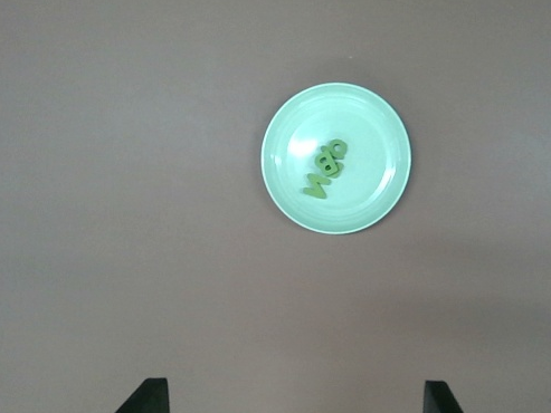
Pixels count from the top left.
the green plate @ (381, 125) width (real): 20cm
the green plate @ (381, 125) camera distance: 58cm
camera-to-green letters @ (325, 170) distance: 59cm
